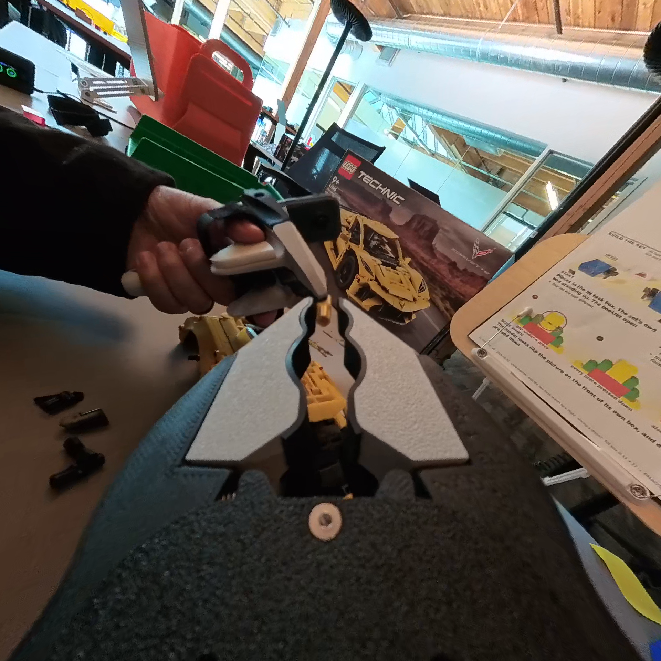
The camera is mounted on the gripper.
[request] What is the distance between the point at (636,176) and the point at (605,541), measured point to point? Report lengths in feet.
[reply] Approx. 10.7 feet
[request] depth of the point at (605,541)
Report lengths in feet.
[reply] Approx. 5.8 feet
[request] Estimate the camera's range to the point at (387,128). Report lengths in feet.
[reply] Approx. 16.3 feet
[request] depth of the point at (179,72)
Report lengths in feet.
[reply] Approx. 2.6 feet
